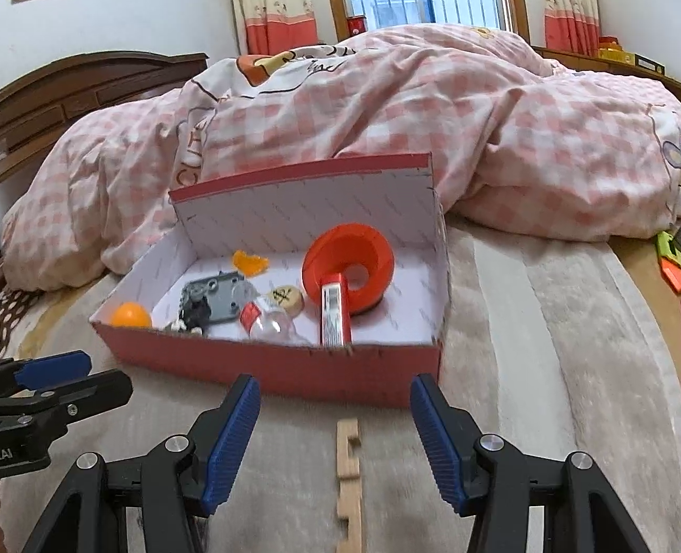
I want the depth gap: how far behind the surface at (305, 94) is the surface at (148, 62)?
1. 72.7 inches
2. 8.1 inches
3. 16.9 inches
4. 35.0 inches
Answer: 4. 35.0 inches
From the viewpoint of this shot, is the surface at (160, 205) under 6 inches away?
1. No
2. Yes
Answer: 1. No
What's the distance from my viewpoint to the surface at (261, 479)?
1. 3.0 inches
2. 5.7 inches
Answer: 2. 5.7 inches
